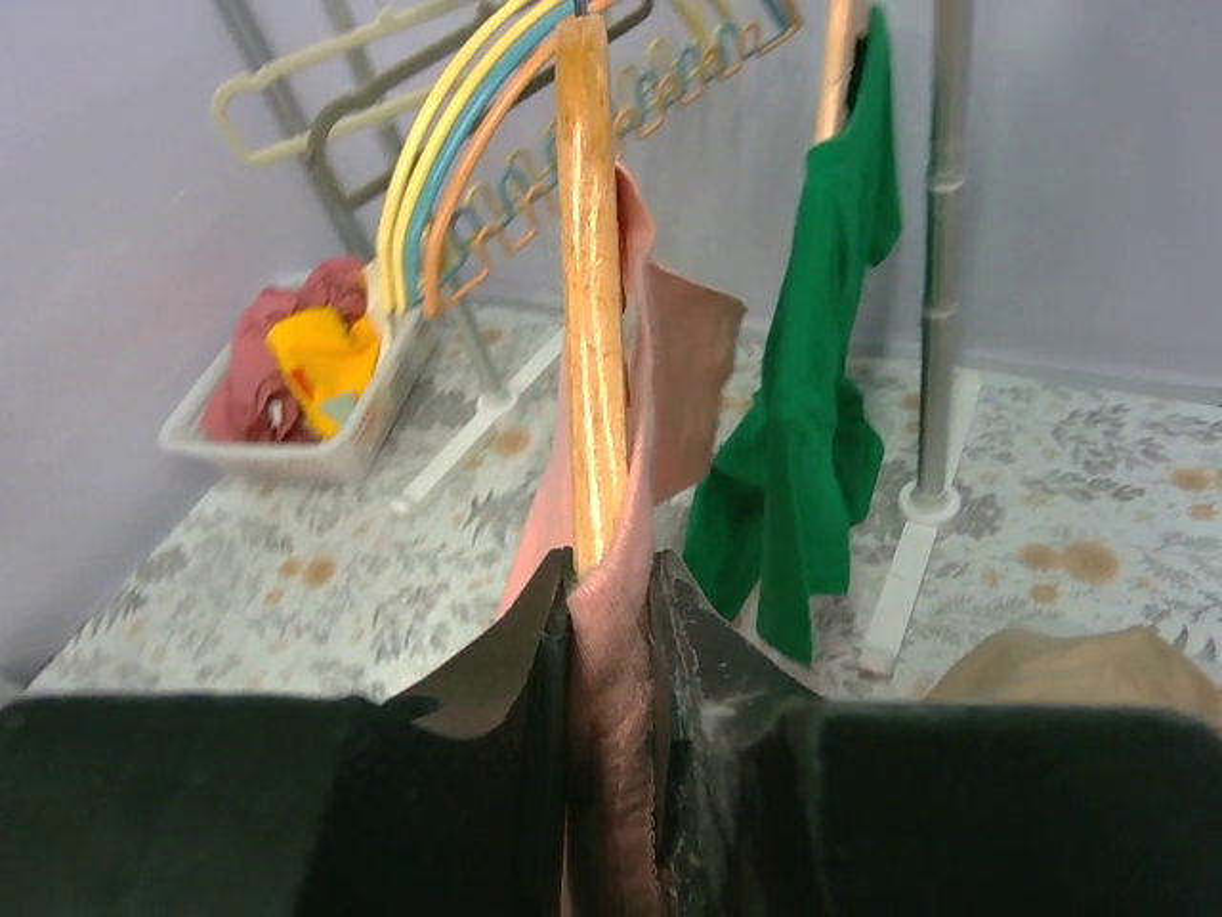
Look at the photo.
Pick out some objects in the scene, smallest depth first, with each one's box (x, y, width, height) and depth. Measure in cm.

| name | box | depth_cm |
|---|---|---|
| beige cloth | [926, 627, 296, 103] | 42.3 |
| green cloth | [684, 8, 217, 655] | 45.1 |
| clothes rack | [258, 0, 722, 674] | 51.9 |
| white basket | [158, 309, 279, 174] | 85.1 |
| yellow cloth | [265, 306, 115, 133] | 88.9 |
| red cloth | [298, 256, 69, 69] | 98.9 |

